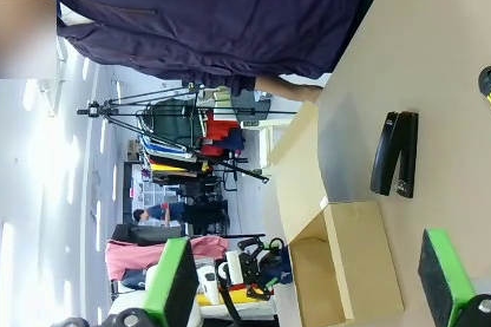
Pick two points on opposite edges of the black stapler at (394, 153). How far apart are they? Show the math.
Actual span ≈ 5.4 cm
Edges: (376, 152), (415, 155)
Span in pixels = √((415 − 376)² + (155 − 152)²) = 39 px
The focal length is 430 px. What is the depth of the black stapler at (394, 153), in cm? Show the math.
Distance from the camera = focal length × actual span / span in pixels = 430 × 5.4 / 39 = 59.5 cm
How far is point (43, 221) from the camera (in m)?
3.895
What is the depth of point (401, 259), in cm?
59.3
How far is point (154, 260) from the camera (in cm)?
213.9
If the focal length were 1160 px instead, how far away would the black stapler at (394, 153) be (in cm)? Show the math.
Distance from the camera = focal length × actual span / span in pixels = 1160 × 5.4 / 39 = 160.6 cm
